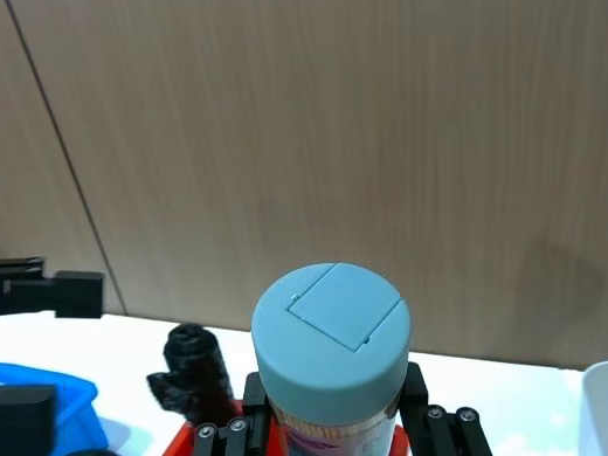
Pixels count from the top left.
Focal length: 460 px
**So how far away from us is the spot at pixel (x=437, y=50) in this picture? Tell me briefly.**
37.6 centimetres, roughly.

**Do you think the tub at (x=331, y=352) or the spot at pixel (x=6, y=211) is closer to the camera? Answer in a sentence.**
The tub at (x=331, y=352) is in front.

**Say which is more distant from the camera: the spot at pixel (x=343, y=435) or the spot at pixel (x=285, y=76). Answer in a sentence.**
That's the spot at pixel (x=285, y=76).

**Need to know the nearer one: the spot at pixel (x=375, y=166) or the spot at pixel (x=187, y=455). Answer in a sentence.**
The spot at pixel (x=187, y=455) is closer to the camera.

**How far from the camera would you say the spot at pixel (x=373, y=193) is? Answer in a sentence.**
The camera is 45.3 centimetres from the spot at pixel (x=373, y=193).

